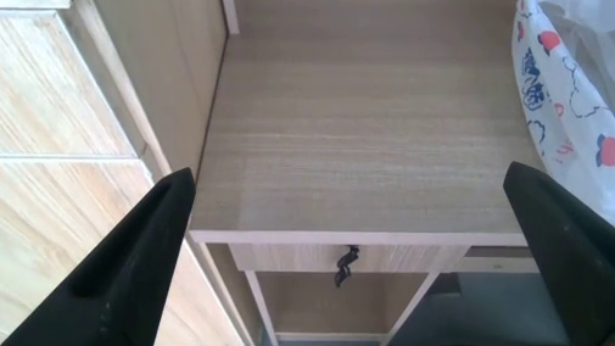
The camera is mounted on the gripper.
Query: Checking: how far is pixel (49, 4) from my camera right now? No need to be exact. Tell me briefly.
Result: Along the camera's viewing axis, pixel (49, 4) is 0.21 m out.
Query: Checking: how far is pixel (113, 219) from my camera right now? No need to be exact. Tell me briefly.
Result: Along the camera's viewing axis, pixel (113, 219) is 0.40 m out.
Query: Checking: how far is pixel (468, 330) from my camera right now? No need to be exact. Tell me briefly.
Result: Along the camera's viewing axis, pixel (468, 330) is 1.03 m out.
